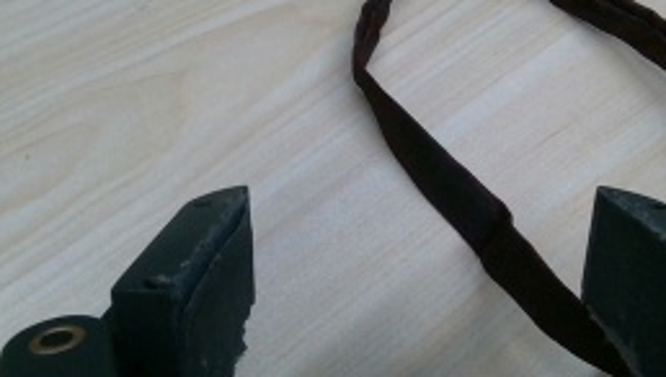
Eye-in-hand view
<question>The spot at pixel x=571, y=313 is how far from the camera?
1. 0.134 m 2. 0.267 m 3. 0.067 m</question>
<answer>1</answer>
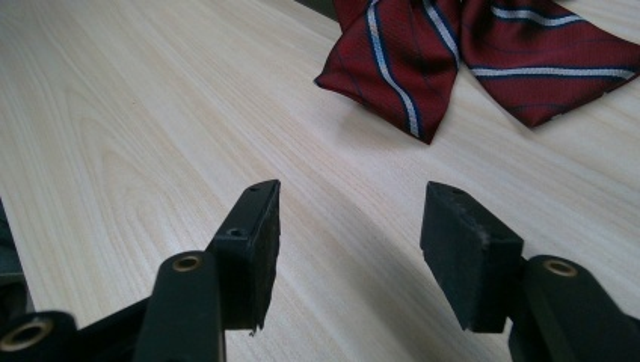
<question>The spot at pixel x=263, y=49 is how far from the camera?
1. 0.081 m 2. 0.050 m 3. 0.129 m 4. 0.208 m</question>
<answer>4</answer>
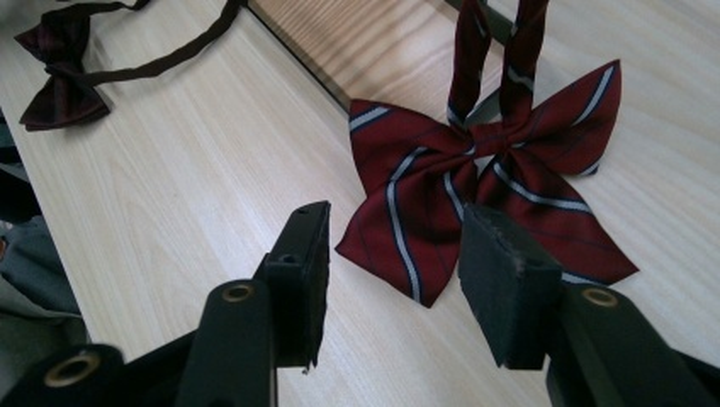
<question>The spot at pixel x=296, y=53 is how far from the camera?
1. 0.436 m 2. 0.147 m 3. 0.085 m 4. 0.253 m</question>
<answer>4</answer>
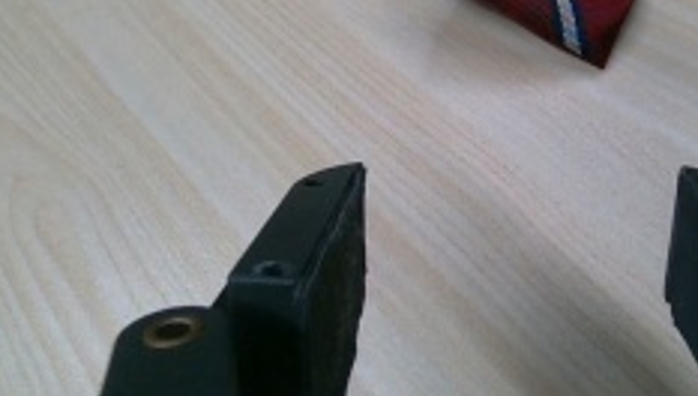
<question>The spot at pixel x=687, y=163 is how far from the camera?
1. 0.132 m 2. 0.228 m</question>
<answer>1</answer>
